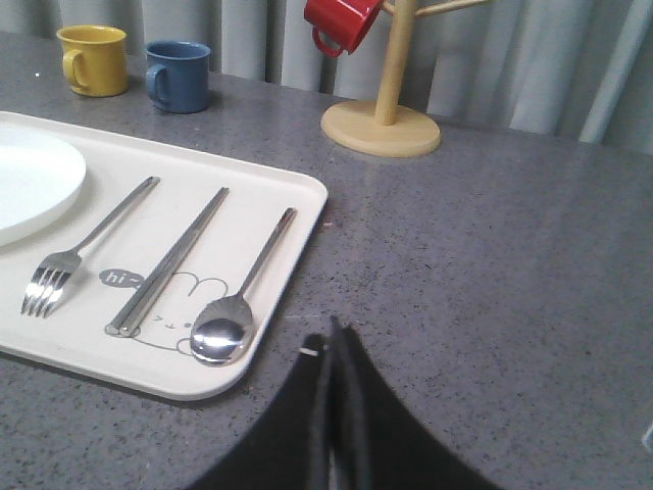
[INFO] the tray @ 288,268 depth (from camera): 36.5 cm
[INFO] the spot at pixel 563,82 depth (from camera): 64.3 cm
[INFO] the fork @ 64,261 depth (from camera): 34.1 cm
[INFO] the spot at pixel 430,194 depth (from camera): 50.8 cm
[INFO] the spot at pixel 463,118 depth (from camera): 69.9 cm
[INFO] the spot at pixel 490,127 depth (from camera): 68.0 cm
